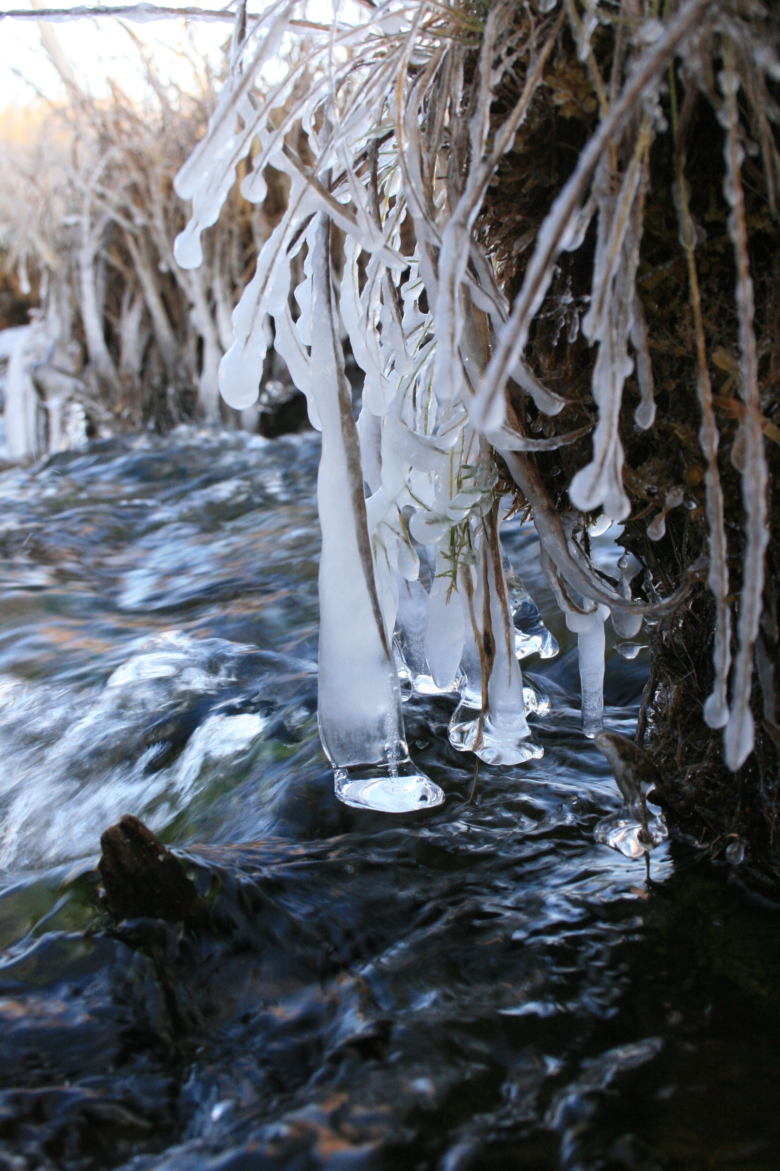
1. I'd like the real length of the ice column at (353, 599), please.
approx. 29.6cm
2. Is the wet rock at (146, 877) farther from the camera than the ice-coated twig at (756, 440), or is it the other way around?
the wet rock
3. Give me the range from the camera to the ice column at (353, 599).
approx. 60.3cm
